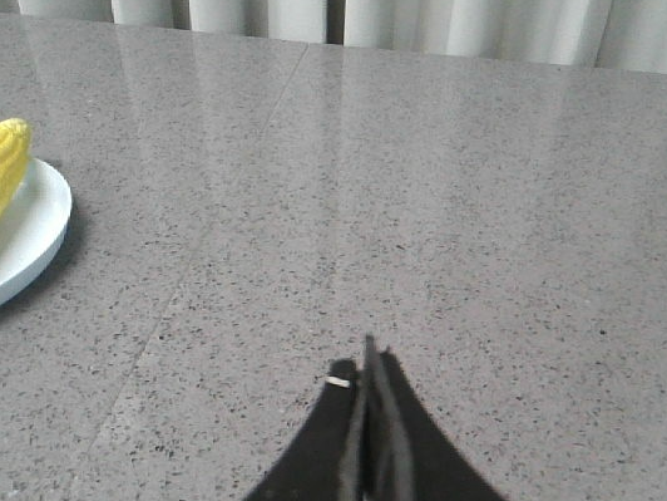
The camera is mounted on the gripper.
Question: which is deeper point (64, 446) or point (428, 226)
Answer: point (428, 226)

Question: How much distance separates the camera from point (309, 182)? Roughly is fine.
Answer: 0.45 meters

Question: Roughly how much farther back than point (64, 496) is point (603, 197)? Roughly is fine.
Answer: 0.19 meters

Question: Kindly provide the distance between point (64, 446) and point (571, 442). Roughly is fine.
Answer: 0.22 meters

